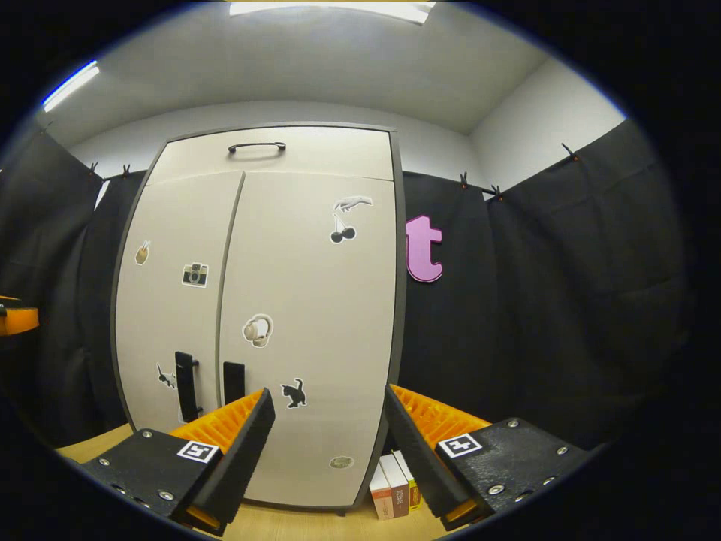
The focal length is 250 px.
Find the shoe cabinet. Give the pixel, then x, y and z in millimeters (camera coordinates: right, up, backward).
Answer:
(262, 323), at (-126, -79, -287)

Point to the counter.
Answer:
(322, 524)

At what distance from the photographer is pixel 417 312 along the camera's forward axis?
0.741 meters

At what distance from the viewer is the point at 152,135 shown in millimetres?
1008

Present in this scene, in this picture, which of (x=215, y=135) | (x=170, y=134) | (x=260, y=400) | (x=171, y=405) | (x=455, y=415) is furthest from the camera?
(x=170, y=134)

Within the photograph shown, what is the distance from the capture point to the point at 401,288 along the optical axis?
337mm

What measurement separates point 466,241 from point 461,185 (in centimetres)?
29.9

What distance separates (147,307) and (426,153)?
1689mm

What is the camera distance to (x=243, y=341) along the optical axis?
276 mm

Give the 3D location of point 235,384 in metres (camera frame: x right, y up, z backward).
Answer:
(-0.150, -0.162, -0.236)

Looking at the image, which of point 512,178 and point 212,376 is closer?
point 212,376

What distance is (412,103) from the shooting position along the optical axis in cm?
139.9

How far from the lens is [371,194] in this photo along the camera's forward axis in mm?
369

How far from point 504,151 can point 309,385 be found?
1797mm

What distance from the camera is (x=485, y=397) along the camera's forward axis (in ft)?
2.243

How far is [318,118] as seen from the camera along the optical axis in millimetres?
1329

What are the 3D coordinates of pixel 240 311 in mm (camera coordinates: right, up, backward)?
(-157, -62, -284)

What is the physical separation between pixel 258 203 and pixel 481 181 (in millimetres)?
1610

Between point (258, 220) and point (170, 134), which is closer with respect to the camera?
point (258, 220)
